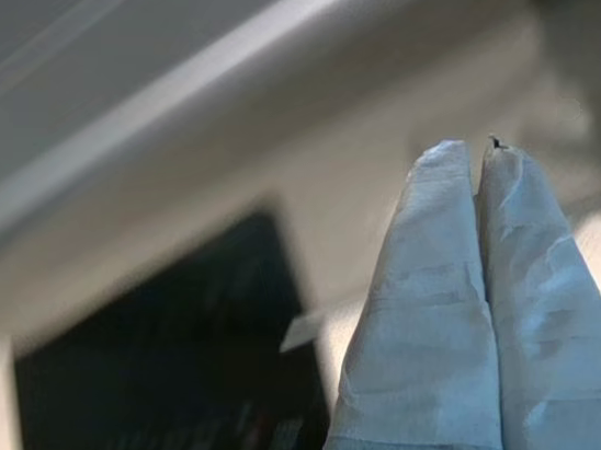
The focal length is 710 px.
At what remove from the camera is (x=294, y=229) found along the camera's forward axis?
0.467 metres

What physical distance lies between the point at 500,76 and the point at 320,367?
0.209m

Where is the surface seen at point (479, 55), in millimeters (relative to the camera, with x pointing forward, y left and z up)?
(389, -102, 97)

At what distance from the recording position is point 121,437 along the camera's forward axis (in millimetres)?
555

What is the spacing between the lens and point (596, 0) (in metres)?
0.347

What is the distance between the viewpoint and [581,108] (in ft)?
1.172

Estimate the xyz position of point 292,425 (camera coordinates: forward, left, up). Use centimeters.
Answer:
(45.8, 0.4, -12.7)

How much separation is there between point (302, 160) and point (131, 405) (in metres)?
0.233

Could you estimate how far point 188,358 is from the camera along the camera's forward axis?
518 mm

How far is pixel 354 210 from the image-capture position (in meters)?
0.438

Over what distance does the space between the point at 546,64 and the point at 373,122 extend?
0.370 feet

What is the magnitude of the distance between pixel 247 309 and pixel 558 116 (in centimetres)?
24.1

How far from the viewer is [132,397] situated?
551 millimetres

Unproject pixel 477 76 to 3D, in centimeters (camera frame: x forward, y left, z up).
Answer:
(39.1, -10.1, 8.5)

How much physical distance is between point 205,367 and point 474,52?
0.281 meters

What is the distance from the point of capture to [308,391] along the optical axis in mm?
451

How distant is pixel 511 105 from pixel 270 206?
177mm

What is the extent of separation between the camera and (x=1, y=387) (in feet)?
2.164
